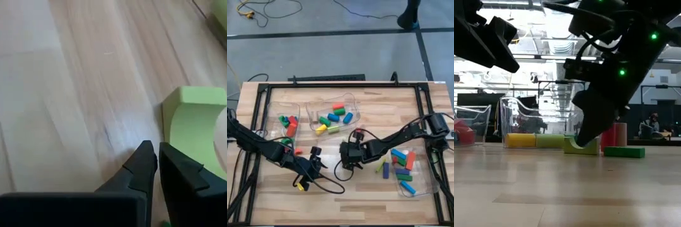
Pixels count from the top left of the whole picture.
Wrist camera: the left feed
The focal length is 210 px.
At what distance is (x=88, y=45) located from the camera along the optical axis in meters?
0.139

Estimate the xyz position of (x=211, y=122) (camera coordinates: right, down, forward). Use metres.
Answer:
(0.060, 0.006, 0.119)

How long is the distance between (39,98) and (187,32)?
0.382 ft

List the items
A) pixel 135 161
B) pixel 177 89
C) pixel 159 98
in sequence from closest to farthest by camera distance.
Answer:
pixel 135 161, pixel 177 89, pixel 159 98

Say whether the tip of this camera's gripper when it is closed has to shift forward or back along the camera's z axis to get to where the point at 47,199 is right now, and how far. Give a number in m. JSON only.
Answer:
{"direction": "back", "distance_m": 0.071}

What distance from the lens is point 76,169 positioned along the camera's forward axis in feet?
0.387

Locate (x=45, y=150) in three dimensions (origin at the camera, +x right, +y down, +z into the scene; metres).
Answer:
(-0.037, 0.021, 0.119)

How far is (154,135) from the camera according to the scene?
0.420ft

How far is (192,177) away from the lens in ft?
0.211

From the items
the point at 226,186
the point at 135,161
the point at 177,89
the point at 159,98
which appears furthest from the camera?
the point at 159,98

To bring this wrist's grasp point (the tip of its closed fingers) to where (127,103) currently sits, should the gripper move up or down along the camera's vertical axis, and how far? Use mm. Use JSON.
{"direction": "up", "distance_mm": 26}

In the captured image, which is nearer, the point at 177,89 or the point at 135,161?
the point at 135,161

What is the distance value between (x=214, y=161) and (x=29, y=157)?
109 mm

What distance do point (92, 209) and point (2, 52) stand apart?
12.5 cm

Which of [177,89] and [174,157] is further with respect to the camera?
[177,89]

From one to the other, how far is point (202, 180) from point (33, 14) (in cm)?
14.1

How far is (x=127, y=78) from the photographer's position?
0.136m

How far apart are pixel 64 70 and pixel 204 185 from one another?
0.105 m

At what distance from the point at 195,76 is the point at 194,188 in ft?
0.344

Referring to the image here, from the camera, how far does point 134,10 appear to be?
151mm

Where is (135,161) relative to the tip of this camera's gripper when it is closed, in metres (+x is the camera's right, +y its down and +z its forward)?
(-0.015, 0.000, -0.028)

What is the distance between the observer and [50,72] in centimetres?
13.1

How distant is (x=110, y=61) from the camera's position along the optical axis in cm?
13.8

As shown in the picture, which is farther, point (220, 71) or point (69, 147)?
point (220, 71)

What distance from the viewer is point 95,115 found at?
12.7cm

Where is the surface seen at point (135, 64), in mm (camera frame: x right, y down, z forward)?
(15, -33, 140)

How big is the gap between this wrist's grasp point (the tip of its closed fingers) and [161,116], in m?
0.031
